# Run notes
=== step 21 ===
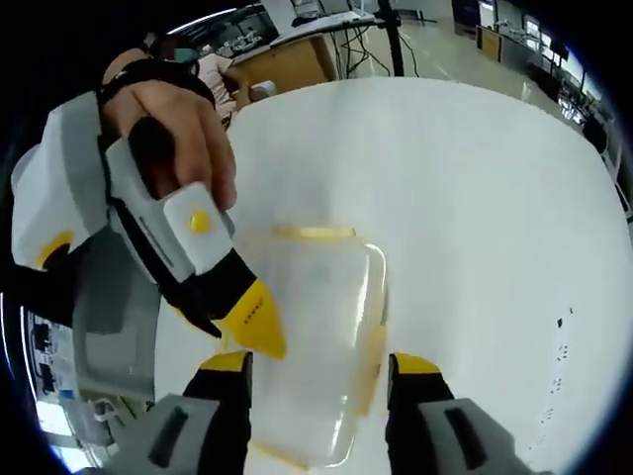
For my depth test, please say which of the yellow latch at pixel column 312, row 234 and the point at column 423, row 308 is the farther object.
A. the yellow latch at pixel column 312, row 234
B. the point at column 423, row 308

A. the yellow latch at pixel column 312, row 234

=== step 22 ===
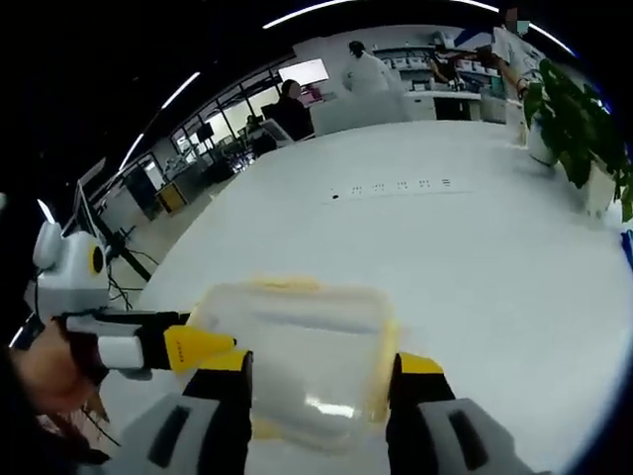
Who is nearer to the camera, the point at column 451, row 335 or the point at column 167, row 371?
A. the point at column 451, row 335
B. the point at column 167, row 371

A. the point at column 451, row 335

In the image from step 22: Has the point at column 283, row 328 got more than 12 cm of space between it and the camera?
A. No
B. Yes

B. Yes

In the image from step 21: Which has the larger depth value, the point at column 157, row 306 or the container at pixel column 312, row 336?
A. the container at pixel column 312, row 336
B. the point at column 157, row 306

B. the point at column 157, row 306

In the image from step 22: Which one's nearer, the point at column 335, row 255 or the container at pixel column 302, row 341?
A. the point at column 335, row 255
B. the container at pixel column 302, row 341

B. the container at pixel column 302, row 341

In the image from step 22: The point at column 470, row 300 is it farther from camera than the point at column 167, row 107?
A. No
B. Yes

A. No

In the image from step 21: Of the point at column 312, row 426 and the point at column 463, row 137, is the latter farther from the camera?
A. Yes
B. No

A. Yes

